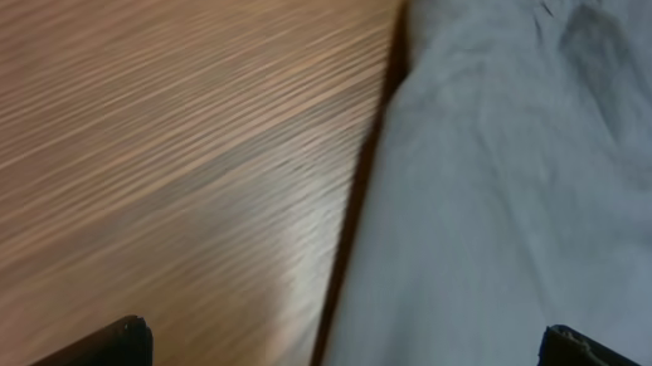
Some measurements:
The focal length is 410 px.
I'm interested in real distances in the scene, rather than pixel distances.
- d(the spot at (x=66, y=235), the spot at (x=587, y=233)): 28 cm.
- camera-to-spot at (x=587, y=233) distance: 24 cm.
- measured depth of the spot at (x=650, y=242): 24 cm.
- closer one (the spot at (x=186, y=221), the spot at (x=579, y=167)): The spot at (x=186, y=221).
